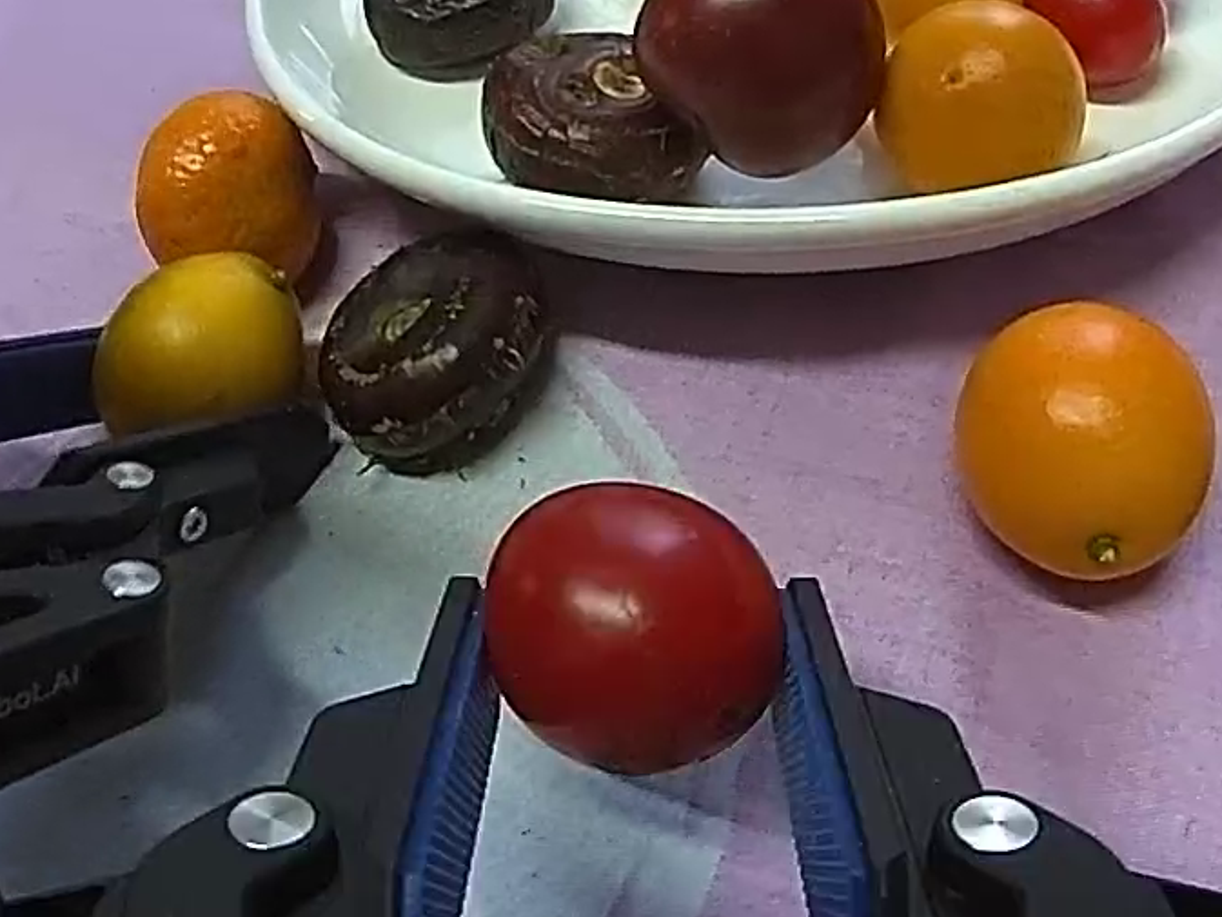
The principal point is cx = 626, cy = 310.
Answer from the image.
Question: If the camera's axes are x right, y down, z forward, what are the coordinates of the big plum relative to the camera, in millimeters?
Answer: (20, -43, 169)

